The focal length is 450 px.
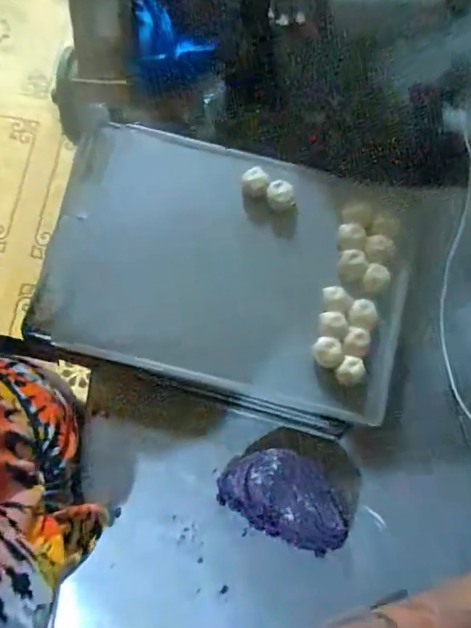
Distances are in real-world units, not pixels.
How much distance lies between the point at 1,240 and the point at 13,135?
1.254 feet

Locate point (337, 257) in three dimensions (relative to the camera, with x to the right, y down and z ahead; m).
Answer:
(0.140, -0.078, 0.620)

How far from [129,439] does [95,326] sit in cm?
16.2

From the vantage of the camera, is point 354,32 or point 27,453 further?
point 354,32

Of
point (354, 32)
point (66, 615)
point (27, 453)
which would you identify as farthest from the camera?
point (354, 32)

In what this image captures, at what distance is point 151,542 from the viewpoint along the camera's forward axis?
1.922 ft

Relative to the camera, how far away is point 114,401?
0.616m

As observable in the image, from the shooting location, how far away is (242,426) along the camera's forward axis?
2.011 ft

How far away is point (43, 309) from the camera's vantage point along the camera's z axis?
608 millimetres

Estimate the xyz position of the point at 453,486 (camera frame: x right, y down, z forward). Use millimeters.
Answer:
(284, 225, 590)

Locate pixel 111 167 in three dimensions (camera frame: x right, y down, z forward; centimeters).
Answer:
(-18.0, -21.2, 65.6)

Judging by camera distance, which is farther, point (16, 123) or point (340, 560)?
point (16, 123)

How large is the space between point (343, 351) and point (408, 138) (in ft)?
1.218

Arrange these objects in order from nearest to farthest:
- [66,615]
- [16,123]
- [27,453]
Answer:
[27,453]
[66,615]
[16,123]

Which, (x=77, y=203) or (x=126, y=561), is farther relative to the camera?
(x=77, y=203)

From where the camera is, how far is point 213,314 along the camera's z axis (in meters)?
0.632

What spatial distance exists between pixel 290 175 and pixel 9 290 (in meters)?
1.100

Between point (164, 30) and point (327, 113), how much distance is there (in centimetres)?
26.9

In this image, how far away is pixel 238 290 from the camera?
2.079 ft

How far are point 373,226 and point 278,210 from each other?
0.133 meters

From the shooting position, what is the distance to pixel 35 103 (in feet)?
5.061

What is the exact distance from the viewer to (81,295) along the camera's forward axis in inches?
24.18

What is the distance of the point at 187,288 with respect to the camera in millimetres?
633
